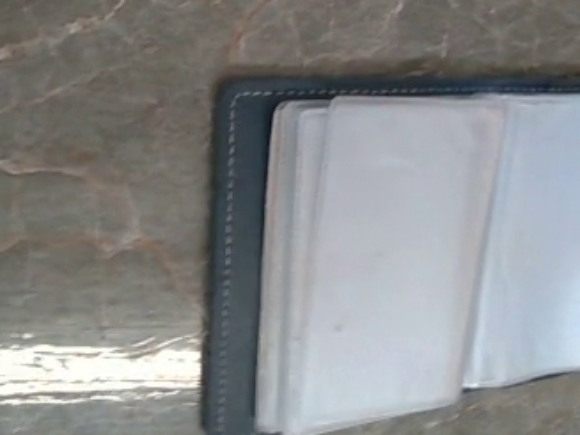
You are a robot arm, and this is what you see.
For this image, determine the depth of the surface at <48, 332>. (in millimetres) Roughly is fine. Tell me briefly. 176mm or so.
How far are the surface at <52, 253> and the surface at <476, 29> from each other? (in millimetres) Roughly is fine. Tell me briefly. Estimated: 129mm.
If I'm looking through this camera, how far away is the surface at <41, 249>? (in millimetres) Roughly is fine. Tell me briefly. 167mm or so.
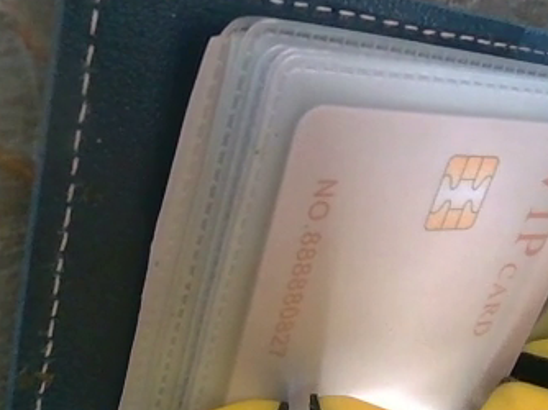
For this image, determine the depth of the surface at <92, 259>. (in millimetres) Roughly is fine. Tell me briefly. 77mm or so.
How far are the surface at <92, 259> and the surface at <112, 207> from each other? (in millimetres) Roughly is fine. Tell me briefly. Estimated: 7mm.
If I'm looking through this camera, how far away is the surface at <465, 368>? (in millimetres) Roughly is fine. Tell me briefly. 105mm or so.
